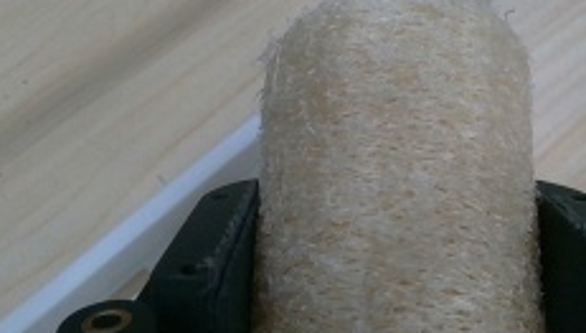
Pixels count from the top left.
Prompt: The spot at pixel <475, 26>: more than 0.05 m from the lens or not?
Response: Yes.

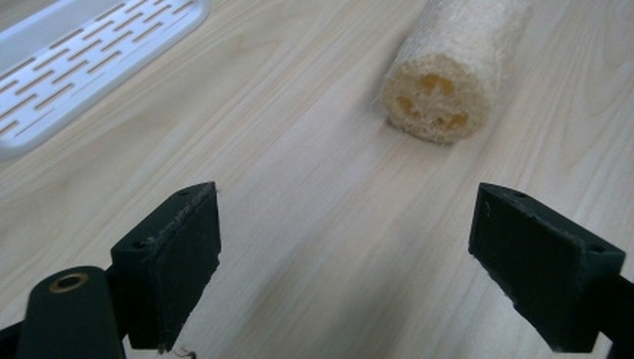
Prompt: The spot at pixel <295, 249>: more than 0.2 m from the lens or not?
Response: No.

